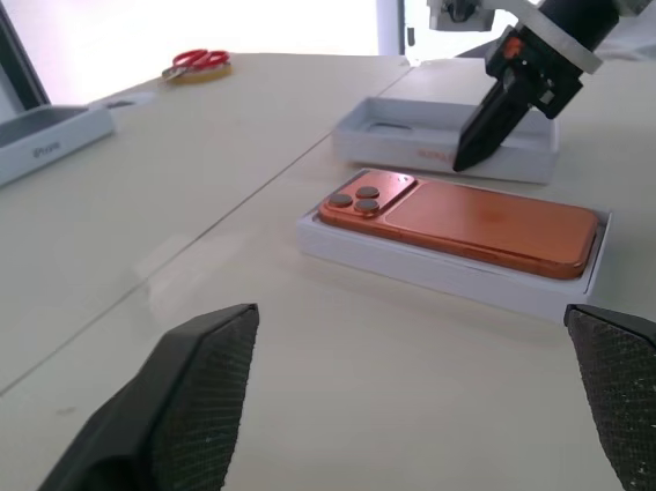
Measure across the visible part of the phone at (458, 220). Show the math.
Physical size ≈ 15.5 cm
Opposite edges: (329, 195), (590, 247)
Size in the image = sqrt((590 - 329)^2 + (247 - 195)^2) = 266 px
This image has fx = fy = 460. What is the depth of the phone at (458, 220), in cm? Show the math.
Depth = focal length * physical size / size in the image = 460 * 15.5 / 266 = 26.8 cm
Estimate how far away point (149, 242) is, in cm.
32.4
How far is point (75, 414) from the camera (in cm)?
20.7
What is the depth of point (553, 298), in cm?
22.6
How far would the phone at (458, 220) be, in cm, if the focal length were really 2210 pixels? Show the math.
Depth = focal length * physical size / size in the image = 2210 * 15.5 / 266 = 128.8 cm
